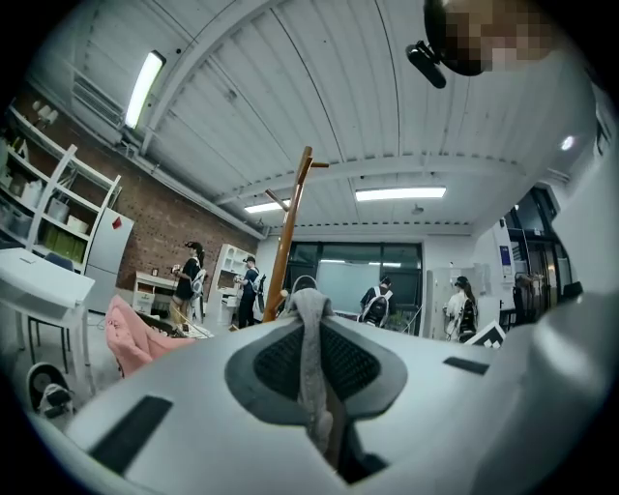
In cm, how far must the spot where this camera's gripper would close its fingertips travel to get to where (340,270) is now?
356.2

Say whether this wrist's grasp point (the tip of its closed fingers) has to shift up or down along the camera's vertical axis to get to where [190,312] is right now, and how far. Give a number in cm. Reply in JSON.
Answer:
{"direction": "down", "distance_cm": 116.7}

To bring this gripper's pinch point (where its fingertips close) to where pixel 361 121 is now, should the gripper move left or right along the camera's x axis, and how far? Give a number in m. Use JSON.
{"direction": "right", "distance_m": 0.511}

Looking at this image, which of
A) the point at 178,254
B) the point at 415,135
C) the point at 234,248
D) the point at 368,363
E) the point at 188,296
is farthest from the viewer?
the point at 234,248

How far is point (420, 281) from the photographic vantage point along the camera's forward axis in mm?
2702

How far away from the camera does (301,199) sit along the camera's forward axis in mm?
2727

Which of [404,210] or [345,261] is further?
[345,261]

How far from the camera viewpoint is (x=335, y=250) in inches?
148.70

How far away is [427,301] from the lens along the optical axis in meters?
2.201

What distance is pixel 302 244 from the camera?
4243 millimetres

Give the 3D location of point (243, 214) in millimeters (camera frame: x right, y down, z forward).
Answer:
(-1796, -864, 3621)

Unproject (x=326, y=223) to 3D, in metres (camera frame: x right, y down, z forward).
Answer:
(0.387, -0.560, 3.532)

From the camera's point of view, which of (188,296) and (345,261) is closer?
(188,296)

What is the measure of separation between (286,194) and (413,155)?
2.124 m

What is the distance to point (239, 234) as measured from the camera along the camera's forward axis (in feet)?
12.189

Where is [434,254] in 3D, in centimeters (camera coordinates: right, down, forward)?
(259.0, 17.3, 249.5)

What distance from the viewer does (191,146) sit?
1.595 m

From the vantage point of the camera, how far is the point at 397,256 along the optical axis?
3126mm

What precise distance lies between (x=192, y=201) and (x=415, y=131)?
12.888ft

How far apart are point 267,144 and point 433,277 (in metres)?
3.299

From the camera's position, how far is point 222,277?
315.6 cm

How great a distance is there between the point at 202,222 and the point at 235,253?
3.466 feet

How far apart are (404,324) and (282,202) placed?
350.8 centimetres

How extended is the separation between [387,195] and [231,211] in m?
3.608

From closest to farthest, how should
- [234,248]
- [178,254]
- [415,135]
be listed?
[415,135] → [178,254] → [234,248]

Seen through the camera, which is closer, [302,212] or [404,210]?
[404,210]

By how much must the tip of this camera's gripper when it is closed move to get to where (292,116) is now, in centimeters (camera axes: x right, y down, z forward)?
(-20.1, -144.3, 112.7)
